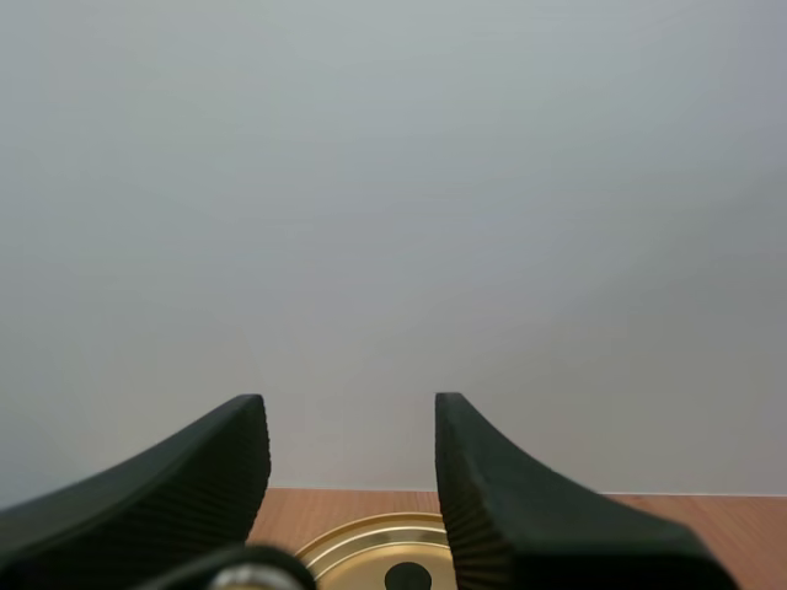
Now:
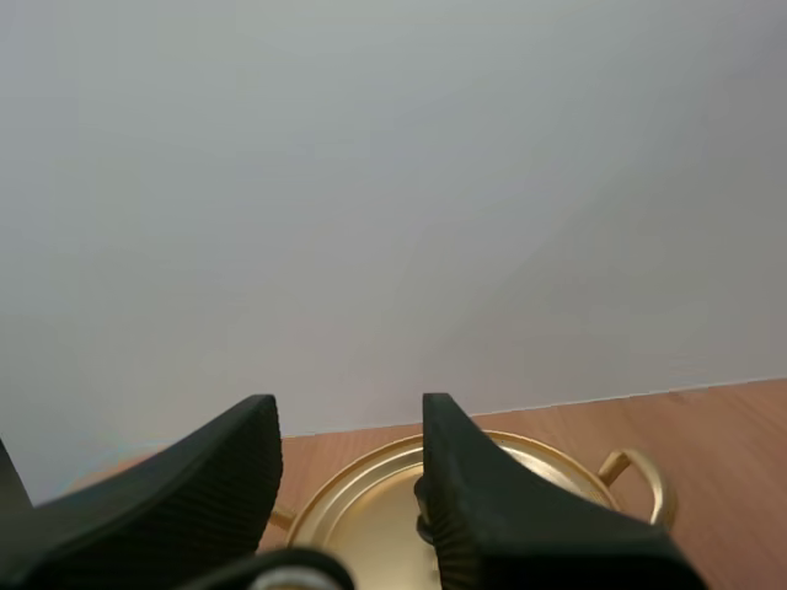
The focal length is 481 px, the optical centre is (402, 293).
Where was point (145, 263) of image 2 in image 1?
[149, 297]
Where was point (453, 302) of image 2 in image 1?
[441, 379]
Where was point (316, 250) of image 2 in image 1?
[318, 310]
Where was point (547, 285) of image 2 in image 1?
[534, 376]
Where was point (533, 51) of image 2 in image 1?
[549, 162]
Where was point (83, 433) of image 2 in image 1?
[48, 453]
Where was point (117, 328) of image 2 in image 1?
[107, 355]
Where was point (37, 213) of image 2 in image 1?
[53, 233]
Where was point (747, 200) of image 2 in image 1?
[727, 325]
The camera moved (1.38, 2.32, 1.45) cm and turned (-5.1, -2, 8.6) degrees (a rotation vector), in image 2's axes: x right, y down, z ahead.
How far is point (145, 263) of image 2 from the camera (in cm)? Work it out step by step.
In image 1: (149, 297)
Lens distortion: small
Corrected for the turn = (149, 297) rotated by (5.1, 2, -8.6) degrees = (170, 291)
Parallax in y = 291 - 263 = 28 px
Pixels from centre = 291 - 293 = -2 px
Depth = (focal length * move down - pixels from centre * move ahead) / parallax = (481 * 2.32 - (-2) * 1.45) / 28 = (1115.92 - (-2.9)) / 28 = 1118.82 / 28 = 40.0 cm
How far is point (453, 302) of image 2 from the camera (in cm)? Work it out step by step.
In image 1: (441, 379)
Lens distortion: small
Corrected for the turn = (441, 379) rotated by (5.1, 2, -8.6) degrees = (467, 328)
Parallax in y = 328 - 302 = 26 px
Pixels from centre = 328 - 293 = 35 px
Depth = (focal length * move down - pixels from centre * move ahead) / parallax = (481 * 2.32 - 35 * 1.45) / 26 = (1115.92 - 50.75) / 26 = 1065.17 / 26 = 41.0 cm
